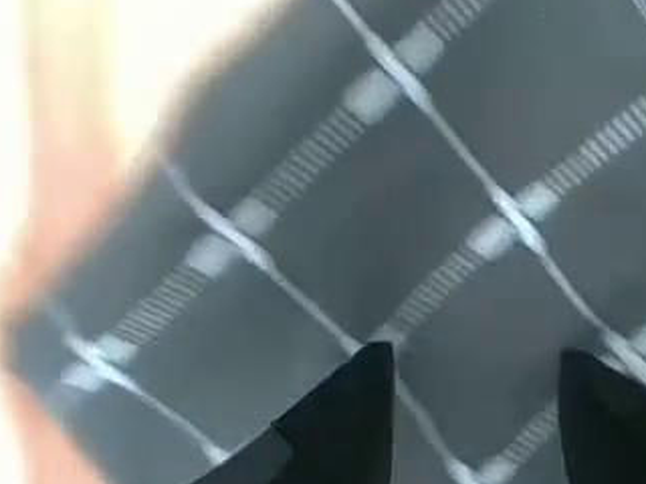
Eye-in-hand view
Is the distance from the camera to the point at (390, 319) greater than the distance to the point at (297, 418)?
=> yes
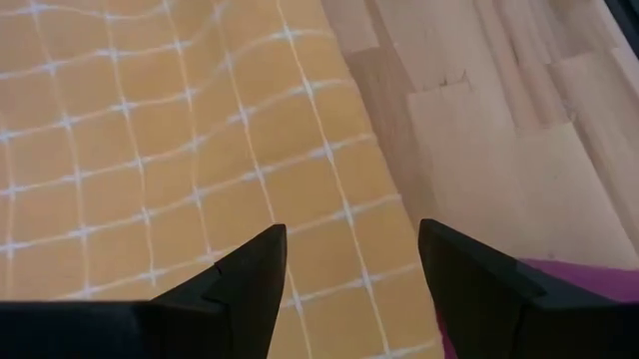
Is the distance from the camera to the point at (302, 234) greater than the distance to the point at (91, 70)?
=> no
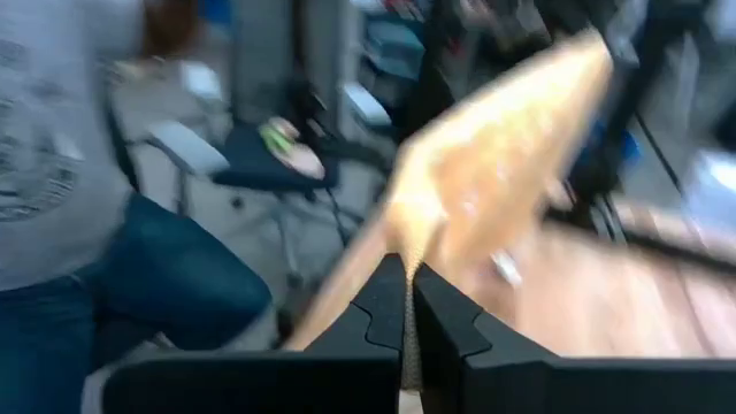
Is the distance from the camera to the point at (35, 215) greater than the distance to the point at (576, 377)?
=> yes
